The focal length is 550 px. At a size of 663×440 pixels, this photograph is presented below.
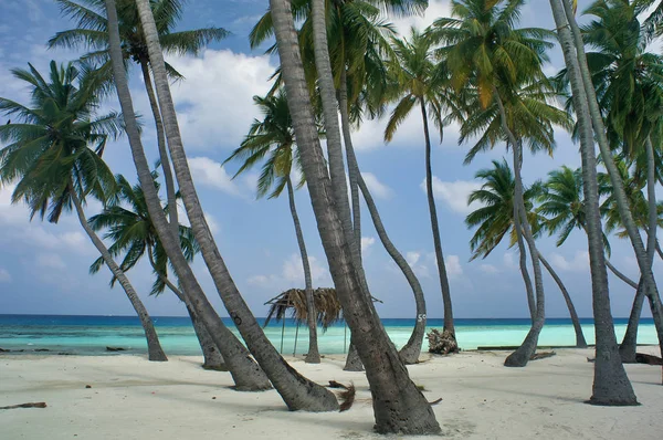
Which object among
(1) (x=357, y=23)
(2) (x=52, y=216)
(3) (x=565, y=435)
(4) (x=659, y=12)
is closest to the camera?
(3) (x=565, y=435)

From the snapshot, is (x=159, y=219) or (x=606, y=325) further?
(x=159, y=219)

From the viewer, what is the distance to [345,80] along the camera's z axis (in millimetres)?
14914

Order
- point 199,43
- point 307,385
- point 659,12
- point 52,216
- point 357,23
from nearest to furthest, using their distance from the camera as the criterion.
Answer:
point 307,385
point 659,12
point 357,23
point 199,43
point 52,216

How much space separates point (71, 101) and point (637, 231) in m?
18.9

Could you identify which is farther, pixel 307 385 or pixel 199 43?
pixel 199 43

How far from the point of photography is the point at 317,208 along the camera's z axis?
21.1 feet

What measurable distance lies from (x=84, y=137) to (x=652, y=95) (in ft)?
60.7

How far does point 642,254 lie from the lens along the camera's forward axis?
1034 cm

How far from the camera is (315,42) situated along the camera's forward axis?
790cm

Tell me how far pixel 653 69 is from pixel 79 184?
61.7 ft

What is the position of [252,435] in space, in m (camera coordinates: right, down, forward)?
(-0.88, 2.41, 6.21)

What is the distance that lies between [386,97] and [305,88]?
12.5 meters

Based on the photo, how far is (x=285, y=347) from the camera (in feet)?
110

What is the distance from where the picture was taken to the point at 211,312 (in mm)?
9758

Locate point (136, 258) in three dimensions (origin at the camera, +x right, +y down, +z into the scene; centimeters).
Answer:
(-837, 164, 2380)

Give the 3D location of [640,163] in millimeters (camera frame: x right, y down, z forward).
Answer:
(11021, -2031, 19781)

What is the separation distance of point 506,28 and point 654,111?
4.75m

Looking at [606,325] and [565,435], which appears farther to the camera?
[606,325]

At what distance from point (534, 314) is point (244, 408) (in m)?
13.0

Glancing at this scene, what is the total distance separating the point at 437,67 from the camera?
58.7 feet

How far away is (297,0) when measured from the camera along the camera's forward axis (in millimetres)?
14320

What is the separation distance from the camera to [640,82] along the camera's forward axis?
608 inches
